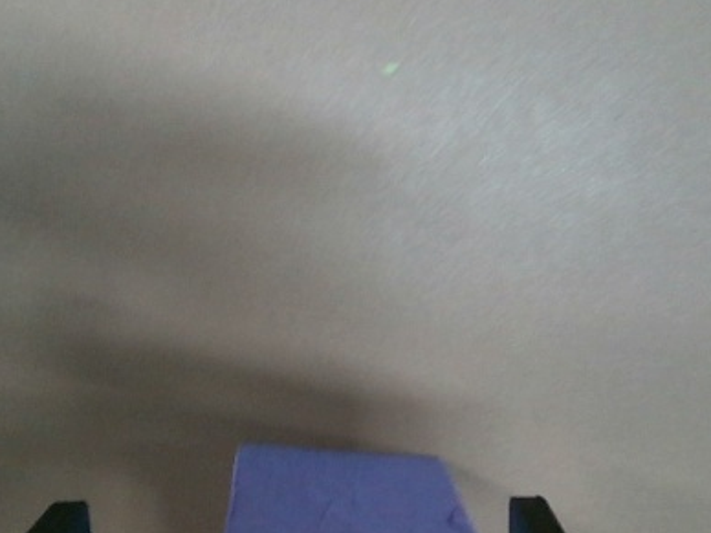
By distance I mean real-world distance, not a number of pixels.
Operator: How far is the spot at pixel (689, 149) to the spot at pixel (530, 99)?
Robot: Looks like 4.7 cm.
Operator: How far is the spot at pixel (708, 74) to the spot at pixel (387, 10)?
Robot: Looks like 8.9 cm.
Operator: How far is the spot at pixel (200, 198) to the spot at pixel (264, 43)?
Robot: Looks like 4.4 cm.
